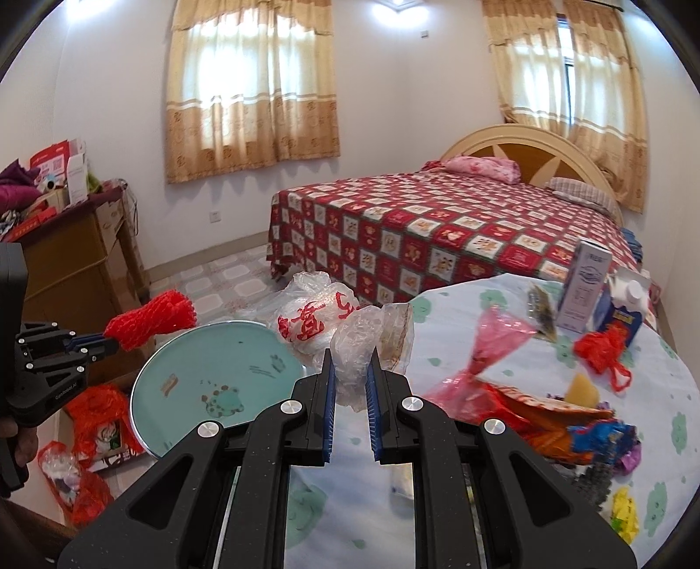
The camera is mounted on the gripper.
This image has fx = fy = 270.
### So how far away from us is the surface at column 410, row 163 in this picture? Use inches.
around 113.0 inches

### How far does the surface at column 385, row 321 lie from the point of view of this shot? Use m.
around 0.129 metres

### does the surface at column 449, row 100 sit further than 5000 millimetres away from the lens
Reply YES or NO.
NO

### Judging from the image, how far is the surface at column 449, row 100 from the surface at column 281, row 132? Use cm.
around 177.5 centimetres

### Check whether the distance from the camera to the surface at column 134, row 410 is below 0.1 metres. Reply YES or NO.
NO

